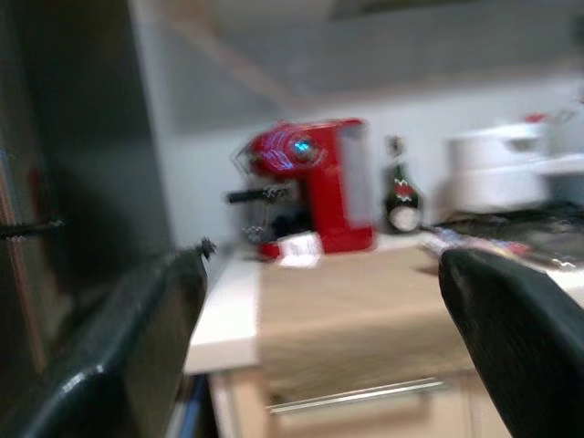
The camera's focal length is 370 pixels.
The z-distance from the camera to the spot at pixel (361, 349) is 41 centimeters.
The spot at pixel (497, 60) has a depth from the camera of 95 centimeters.
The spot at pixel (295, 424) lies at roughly 44 centimeters from the camera.
